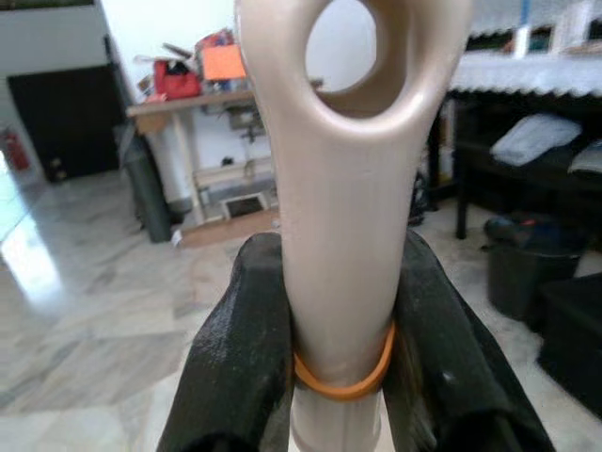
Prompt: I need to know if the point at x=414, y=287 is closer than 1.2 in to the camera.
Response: No.

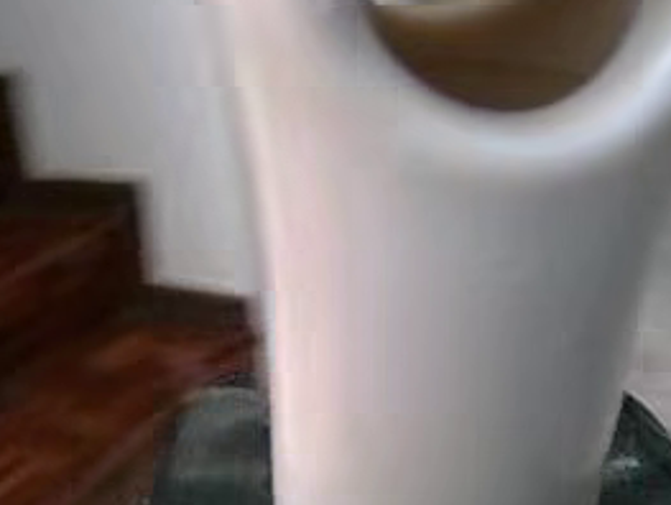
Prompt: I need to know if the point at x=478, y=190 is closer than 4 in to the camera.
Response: Yes.

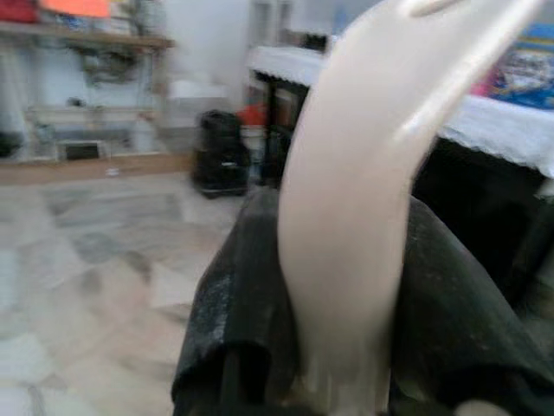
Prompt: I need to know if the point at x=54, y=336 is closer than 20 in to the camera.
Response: No.

